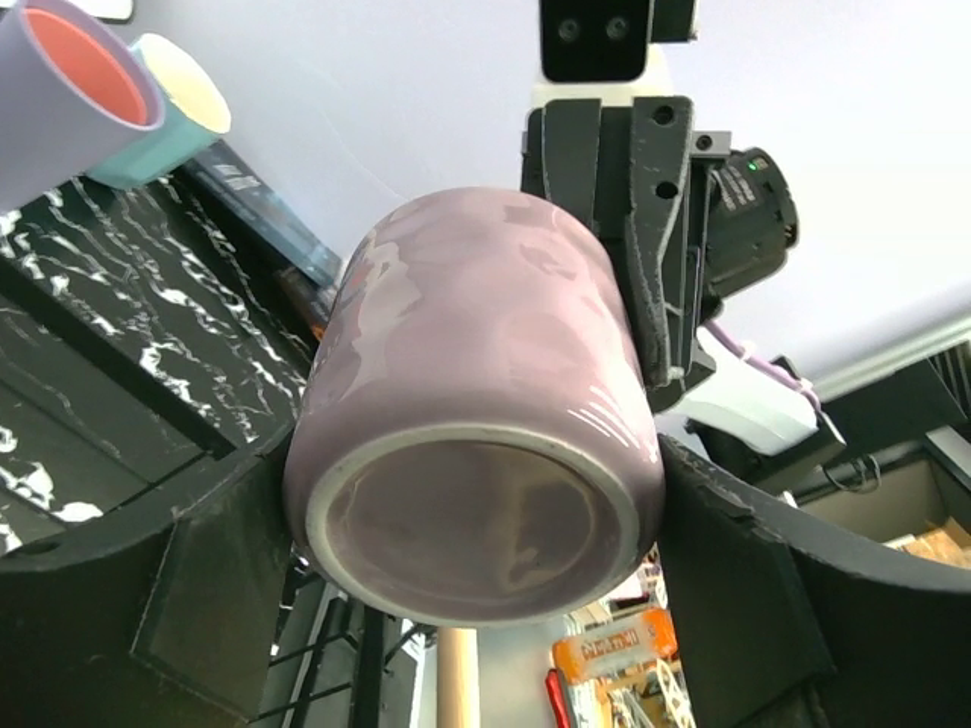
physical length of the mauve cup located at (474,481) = 109 millimetres
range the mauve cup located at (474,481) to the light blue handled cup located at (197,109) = 477 millimetres
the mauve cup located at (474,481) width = 72 millimetres
